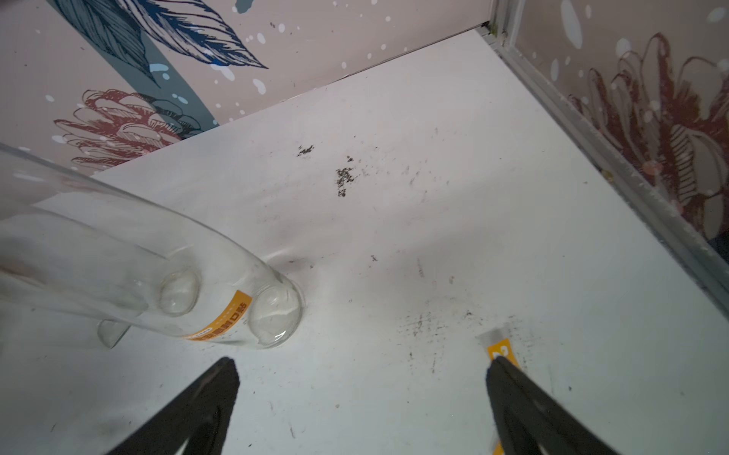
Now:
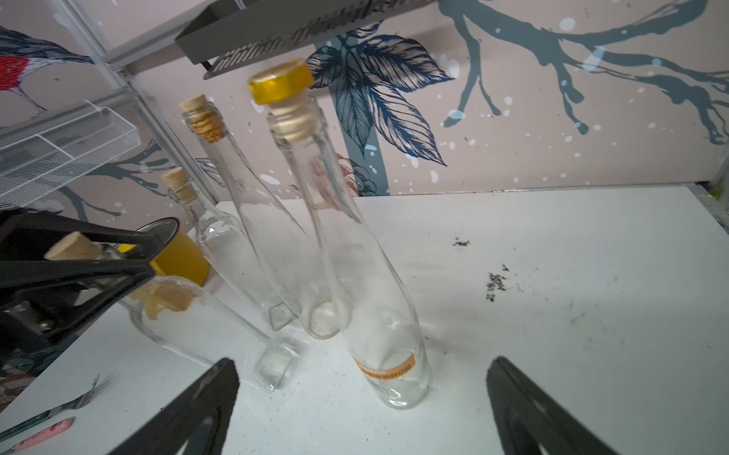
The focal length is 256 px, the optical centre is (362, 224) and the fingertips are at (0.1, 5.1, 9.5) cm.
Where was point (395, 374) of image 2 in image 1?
[227, 323]
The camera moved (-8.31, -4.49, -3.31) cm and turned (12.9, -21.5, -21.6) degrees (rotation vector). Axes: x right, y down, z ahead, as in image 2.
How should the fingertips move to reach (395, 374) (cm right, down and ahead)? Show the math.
Match in image 1: (227, 323)
Lens distortion: small
Without the rotation = (227, 323) rotated by (-12.9, 21.5, 21.6) degrees = (291, 336)
Shift in x = 291 - 395 = -104 px
Pixels from centre = 291 - 362 = -71 px
Depth = (focal length · move right - pixels from centre · move ahead) / shift = (256 · (-8.31) - (-71) · (-3.31)) / (-104) = (-2127.36 - 235.01) / (-104) = -2362.37 / (-104) = 22.7 cm
Right of the camera ≈ 2.9 cm
Down from the camera ≈ 12.4 cm
Offset = (right, down, depth) - fingertips = (2.9, 12.4, 22.7) - (0.1, 5.1, 9.5) = (2.8, 7.3, 13.2) cm
Would closing now pinch that exact spot? no
